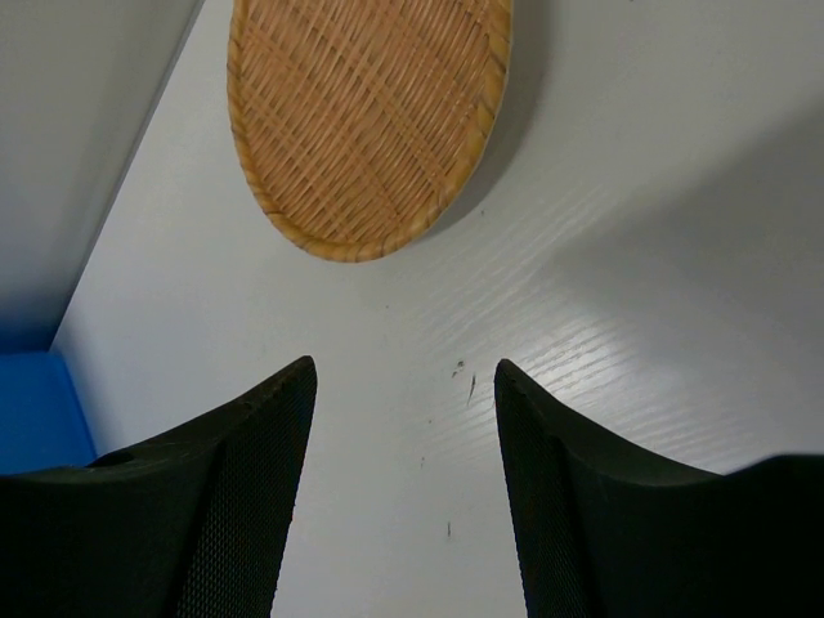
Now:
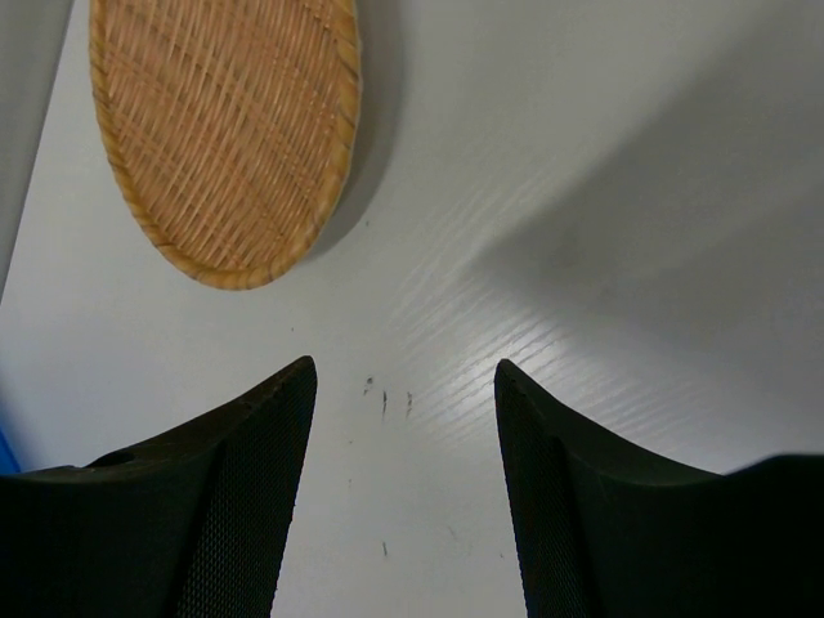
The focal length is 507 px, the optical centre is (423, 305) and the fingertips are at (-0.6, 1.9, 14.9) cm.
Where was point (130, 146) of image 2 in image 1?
[254, 117]
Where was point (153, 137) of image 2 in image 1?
[277, 111]
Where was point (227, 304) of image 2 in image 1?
[332, 276]
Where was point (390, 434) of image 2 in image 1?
[473, 418]
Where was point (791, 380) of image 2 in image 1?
out of view
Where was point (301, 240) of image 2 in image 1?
[422, 219]
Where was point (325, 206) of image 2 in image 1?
[451, 189]
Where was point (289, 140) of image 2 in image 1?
[417, 125]
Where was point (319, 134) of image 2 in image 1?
[453, 121]
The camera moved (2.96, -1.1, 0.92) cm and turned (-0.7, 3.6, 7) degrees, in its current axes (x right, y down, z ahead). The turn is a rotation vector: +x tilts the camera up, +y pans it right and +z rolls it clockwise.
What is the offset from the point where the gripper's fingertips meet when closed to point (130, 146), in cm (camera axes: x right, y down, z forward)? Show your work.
Match in image 1: (254, 117)
Lens distortion: small
With the camera's turn undone = (254, 117) rotated by (0.7, -3.6, -7) degrees = (194, 130)
Parallax in x = 194 - 130 = 64 px
Pixels from centre = 194 - 423 = -229 px
Depth = (focal length × move right - pixels from centre × move ahead) / parallax = (507 × 2.96 - (-229) × 0.92) / 64 = (1500.72 - (-210.68)) / 64 = 1711.4 / 64 = 26.7 cm
Right of the camera ≈ -15.6 cm
Down from the camera ≈ -8.5 cm
Offset = (right, down, depth) - fingertips = (-15.6, -8.5, 26.7) - (-0.6, 1.9, 14.9) = (-15.0, -10.4, 11.8) cm
Would closing now pinch that exact spot? no
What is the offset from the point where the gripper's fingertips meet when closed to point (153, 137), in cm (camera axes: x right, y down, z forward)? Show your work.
Match in image 1: (277, 111)
Lens distortion: small
With the camera's turn undone = (277, 111) rotated by (0.7, -3.6, -7) degrees = (217, 121)
Parallax in x = 217 - 153 = 64 px
Pixels from centre = 217 - 423 = -206 px
Depth = (focal length × move right - pixels from centre × move ahead) / parallax = (507 × 2.96 - (-206) × 0.92) / 64 = (1500.72 - (-189.52)) / 64 = 1690.24 / 64 = 26.4 cm
Right of the camera ≈ -14.2 cm
Down from the camera ≈ -8.9 cm
Offset = (right, down, depth) - fingertips = (-14.2, -8.9, 26.4) - (-0.6, 1.9, 14.9) = (-13.6, -10.8, 11.5) cm
Would closing now pinch that exact spot? no
